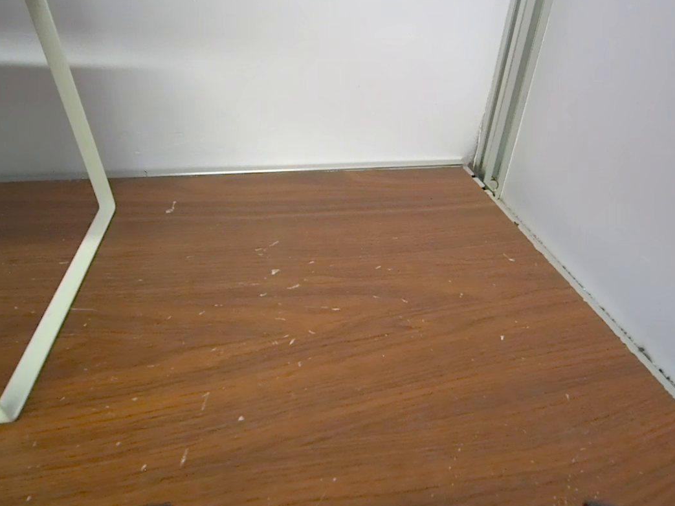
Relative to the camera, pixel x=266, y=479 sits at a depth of 8 inches.
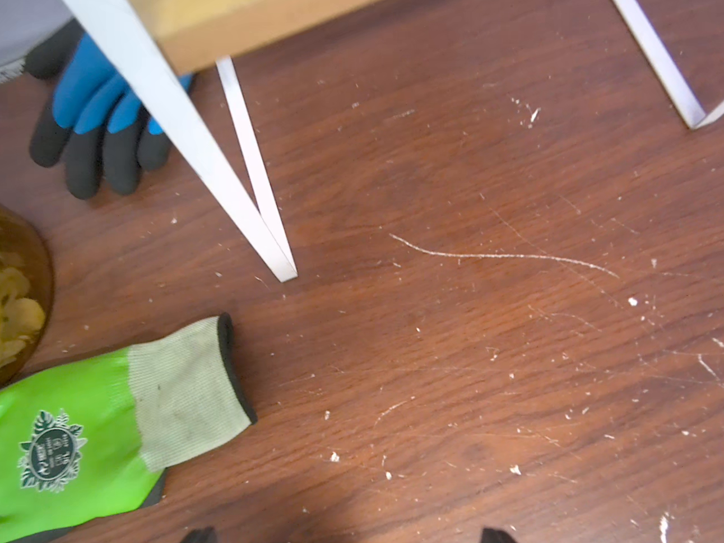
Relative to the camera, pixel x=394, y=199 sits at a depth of 10 inches.
